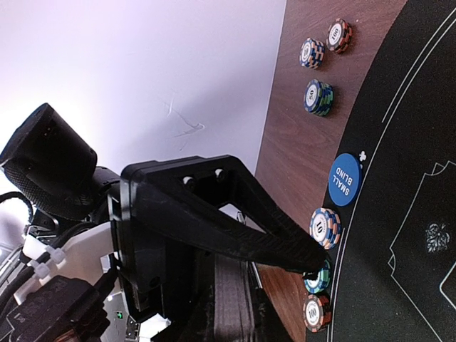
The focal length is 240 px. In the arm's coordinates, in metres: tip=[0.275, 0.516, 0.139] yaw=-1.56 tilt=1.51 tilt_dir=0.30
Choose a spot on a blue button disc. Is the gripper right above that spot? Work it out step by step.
Blue button disc: at (344, 182)
Spot straight below the gripper: (417, 284)
Gap right in the image ≈ -0.019 m
Gap up in the image ≈ 0.113 m
Image right, in the arm's axes = (cos(yaw), sin(yaw)) = (cos(-1.56), sin(-1.56)) = (0.011, -1.000)
Image up, in the arm's axes = (-sin(yaw), cos(yaw)) = (1.000, 0.011)
Move = gap right × image right + gap up × image up = -0.019 × (0.011, -1.000) + 0.113 × (1.000, 0.011) = (0.113, 0.020) m
Target = tip + move = (0.275, 0.516) + (0.113, 0.020) = (0.388, 0.536) m
Length of the move = √(0.113² + 0.020²) = 0.115 m
Lined up (within 0.02 m)? 0.115 ≥ 0.02, so no
